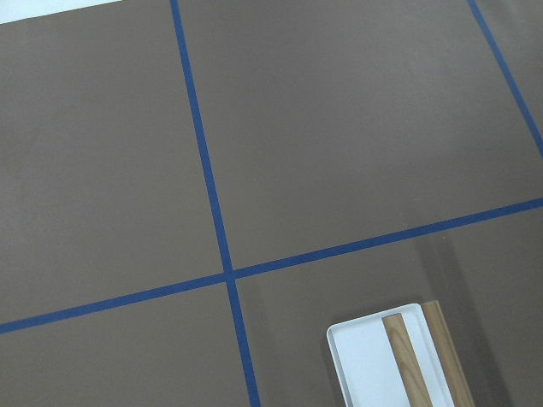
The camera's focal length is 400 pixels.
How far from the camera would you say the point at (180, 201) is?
Roughly 46.0 cm.
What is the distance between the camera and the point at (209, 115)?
Its depth is about 49.3 cm.
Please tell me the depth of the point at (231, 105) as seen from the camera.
It's about 49.7 cm away.
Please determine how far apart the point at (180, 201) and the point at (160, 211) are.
About 2.5 cm, straight-line.
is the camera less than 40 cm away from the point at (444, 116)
No.
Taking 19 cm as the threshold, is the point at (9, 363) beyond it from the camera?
Yes.
